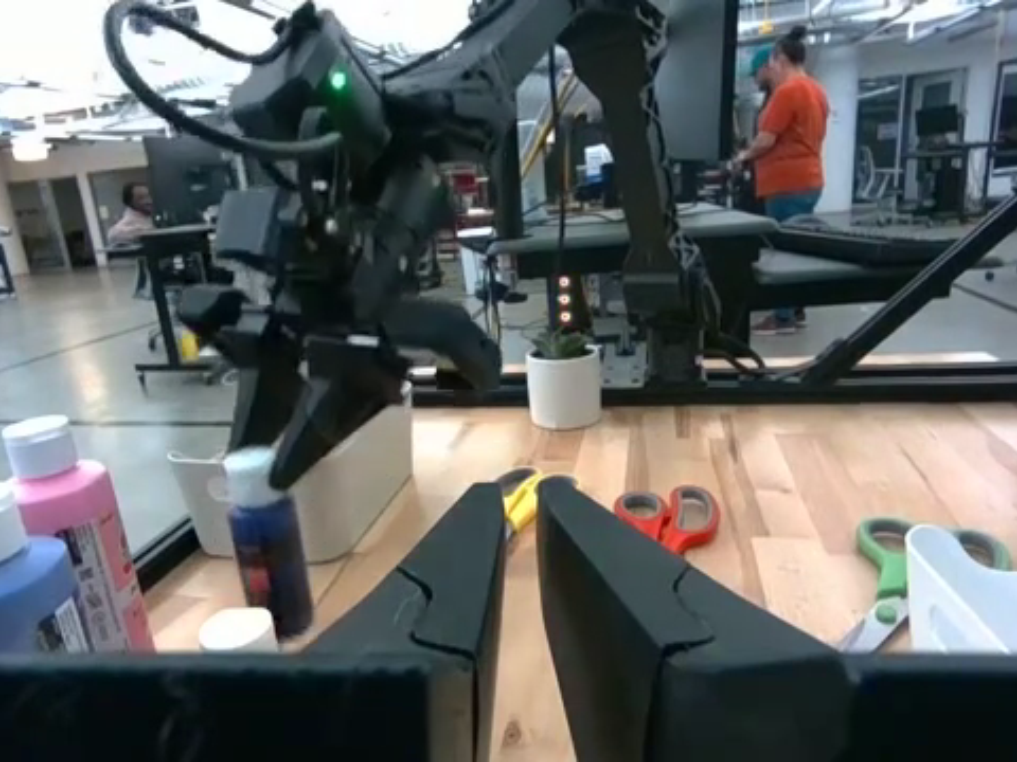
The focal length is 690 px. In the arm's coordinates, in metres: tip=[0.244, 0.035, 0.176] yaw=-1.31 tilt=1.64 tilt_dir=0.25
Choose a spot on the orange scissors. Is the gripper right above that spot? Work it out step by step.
Orange scissors: pixel (676, 519)
Where the gripper would land: below the image
Gap right in the image ≈ 0.124 m
Gap up in the image ≈ 0.340 m
Image right, in the arm's axes = (cos(yaw), sin(yaw)) = (cos(-1.31), sin(-1.31)) = (0.258, -0.966)
Image up, in the arm's axes = (-sin(yaw), cos(yaw)) = (0.966, 0.258)
Move = gap right · image right + gap up · image up = 0.124 · (0.258, -0.966) + 0.340 · (0.966, 0.258) = (0.360, -0.032) m
Target = tip + move = (0.244, 0.035) + (0.360, -0.032) = (0.604, 0.003) m
Length of the move = √(0.360² + (-0.032)²) = 0.361 m
Lined up (within 0.02 m)? 0.361 ≥ 0.02, so no
